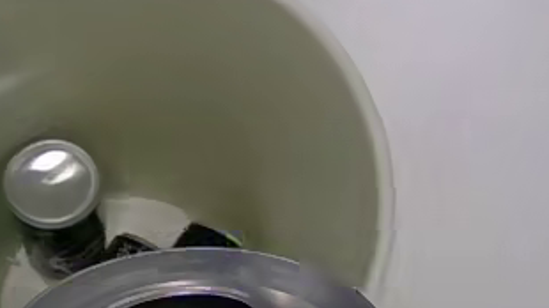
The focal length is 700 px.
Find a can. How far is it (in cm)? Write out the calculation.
Location: (54, 197)
Edge pixels: (20, 221), (98, 190)
Apparent size = √((98 - 20)² + (221 - 190)²) = 84 px
Actual size ≈ 4.3 cm
Depth = focal length · actual size / apparent size = 700 · 4.3 / 84 = 35.8 cm
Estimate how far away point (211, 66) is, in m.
0.314
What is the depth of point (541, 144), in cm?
51.9
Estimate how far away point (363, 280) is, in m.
0.240
